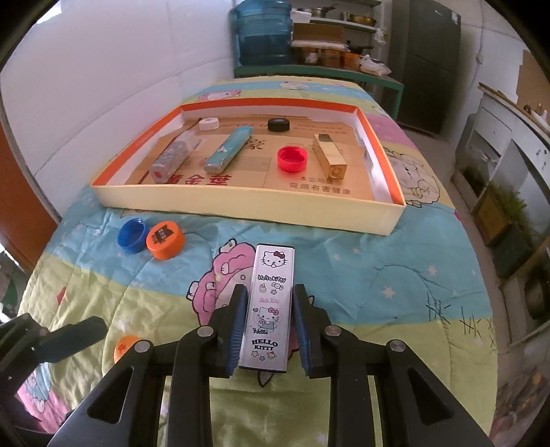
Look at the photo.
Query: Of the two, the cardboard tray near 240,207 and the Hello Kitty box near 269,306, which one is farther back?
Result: the cardboard tray
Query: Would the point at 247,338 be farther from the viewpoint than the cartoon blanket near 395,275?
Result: nope
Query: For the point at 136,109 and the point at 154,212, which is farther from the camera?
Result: the point at 136,109
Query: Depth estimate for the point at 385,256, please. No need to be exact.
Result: 14 cm
